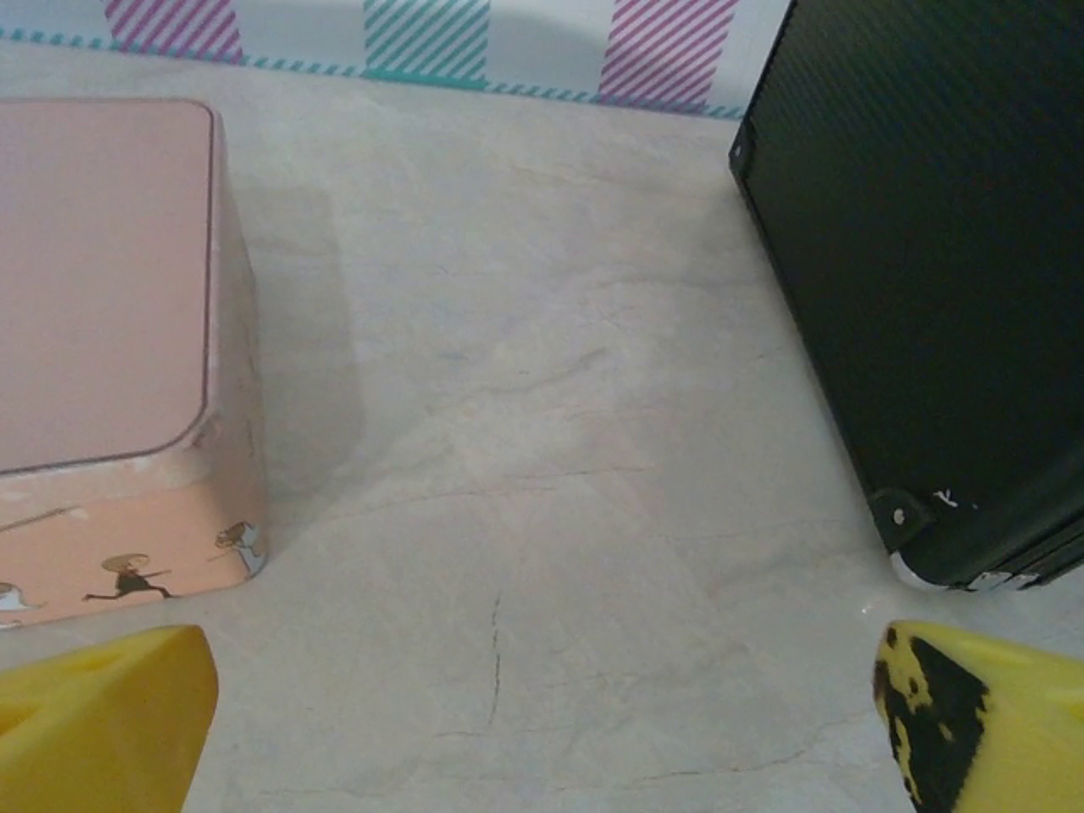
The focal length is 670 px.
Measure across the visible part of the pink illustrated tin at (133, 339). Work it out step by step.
Physical span ≈ 18.9 cm
Opposite edges: (133, 100), (133, 603)
Apparent span = 603 - 100 = 503 px
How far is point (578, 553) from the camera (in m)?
0.261
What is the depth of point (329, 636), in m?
0.228
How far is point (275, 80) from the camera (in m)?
0.445
